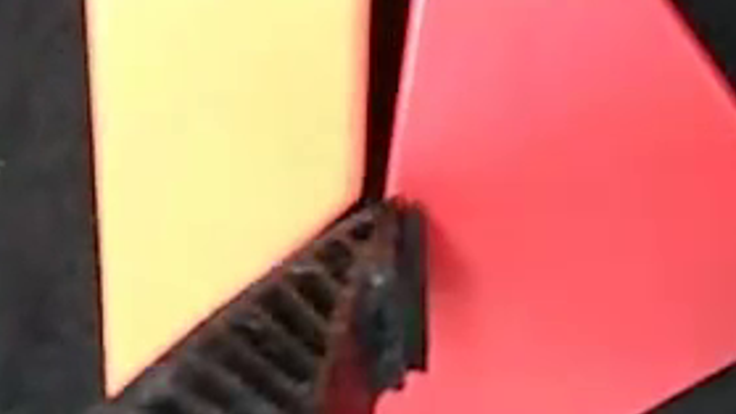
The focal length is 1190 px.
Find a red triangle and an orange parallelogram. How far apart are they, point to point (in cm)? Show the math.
Red triangle: pixel (576, 175), depth ≈ 11.8 cm
Orange parallelogram: pixel (225, 40), depth ≈ 11.7 cm
Gap across the image ≈ 3.7 cm
Depth gap = 11.8 − 11.7 = 0.1 cm
Distance = √(gap across the image² + depth gap²) = √(3.7² + 0.1²) = 3.7 cm
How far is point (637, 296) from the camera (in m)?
0.12
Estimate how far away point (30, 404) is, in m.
0.13
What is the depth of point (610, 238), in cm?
12.0
